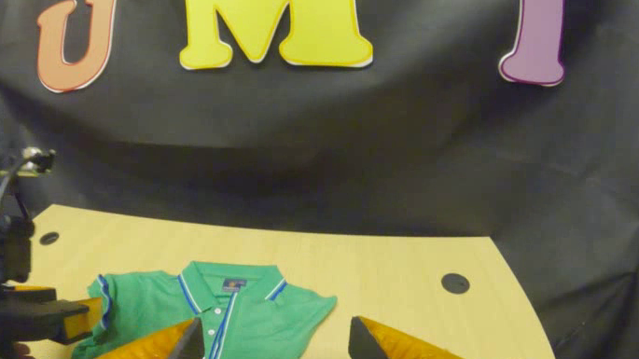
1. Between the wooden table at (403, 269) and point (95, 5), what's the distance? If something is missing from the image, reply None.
About 872 mm
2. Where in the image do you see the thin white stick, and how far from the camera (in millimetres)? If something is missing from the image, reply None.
None
